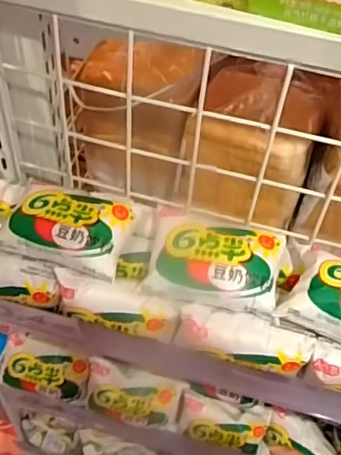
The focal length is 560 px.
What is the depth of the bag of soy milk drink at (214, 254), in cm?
41.0
